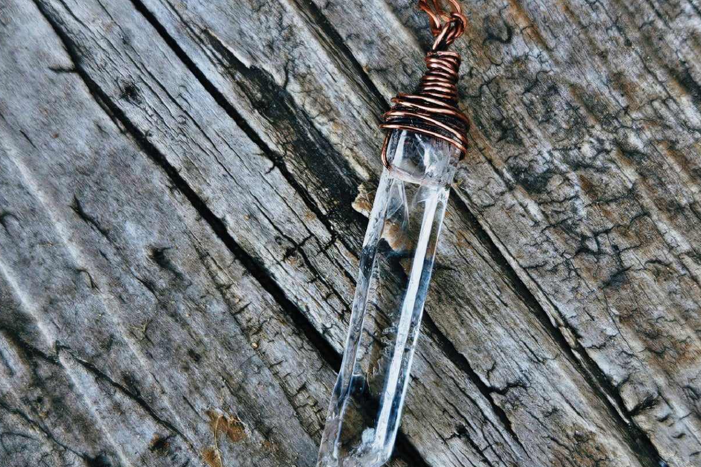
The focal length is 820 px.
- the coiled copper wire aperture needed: 0.009 m
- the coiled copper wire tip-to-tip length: 0.019 m
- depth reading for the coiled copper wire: 0.095 m
